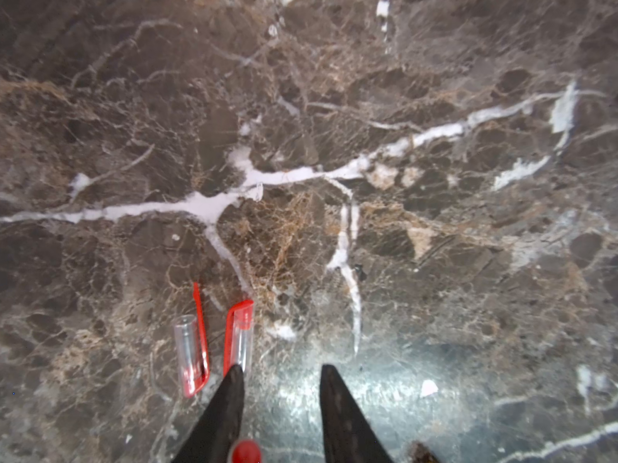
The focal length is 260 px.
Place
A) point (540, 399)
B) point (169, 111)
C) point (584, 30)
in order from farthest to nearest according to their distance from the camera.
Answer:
point (540, 399)
point (584, 30)
point (169, 111)

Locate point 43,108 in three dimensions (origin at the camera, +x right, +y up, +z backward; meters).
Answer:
(-0.118, 0.052, -0.103)

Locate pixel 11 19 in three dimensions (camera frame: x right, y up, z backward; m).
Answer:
(-0.128, 0.086, -0.098)

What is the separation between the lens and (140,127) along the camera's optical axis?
0.361 feet

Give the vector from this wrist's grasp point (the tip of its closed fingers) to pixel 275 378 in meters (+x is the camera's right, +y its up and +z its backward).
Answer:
(-0.008, -0.020, -0.037)

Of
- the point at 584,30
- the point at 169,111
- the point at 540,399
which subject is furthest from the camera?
the point at 540,399

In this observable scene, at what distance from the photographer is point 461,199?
0.440ft

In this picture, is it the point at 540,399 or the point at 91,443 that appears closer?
the point at 91,443

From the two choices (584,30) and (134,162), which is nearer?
(134,162)

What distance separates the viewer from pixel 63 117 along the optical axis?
105mm

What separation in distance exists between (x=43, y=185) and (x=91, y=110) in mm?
39

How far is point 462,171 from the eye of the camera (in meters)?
0.13

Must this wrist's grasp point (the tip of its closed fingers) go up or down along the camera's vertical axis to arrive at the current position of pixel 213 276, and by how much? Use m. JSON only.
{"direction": "up", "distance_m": 0.030}

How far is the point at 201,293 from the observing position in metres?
0.12

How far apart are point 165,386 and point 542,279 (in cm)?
19.8

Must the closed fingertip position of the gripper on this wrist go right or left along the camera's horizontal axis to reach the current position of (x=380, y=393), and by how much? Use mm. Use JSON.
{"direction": "right", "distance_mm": 46}

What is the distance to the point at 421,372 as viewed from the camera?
0.14m

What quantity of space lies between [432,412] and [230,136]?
6.62 inches

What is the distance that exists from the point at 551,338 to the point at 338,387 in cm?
13.3

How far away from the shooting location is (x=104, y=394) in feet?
0.40

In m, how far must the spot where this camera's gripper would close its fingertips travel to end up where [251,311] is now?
0.04

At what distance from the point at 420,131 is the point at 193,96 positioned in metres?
0.10

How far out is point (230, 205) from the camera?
0.391ft

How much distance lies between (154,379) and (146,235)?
69mm

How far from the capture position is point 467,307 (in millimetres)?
141

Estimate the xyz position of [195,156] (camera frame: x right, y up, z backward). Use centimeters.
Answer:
(-5.3, 3.2, -11.5)
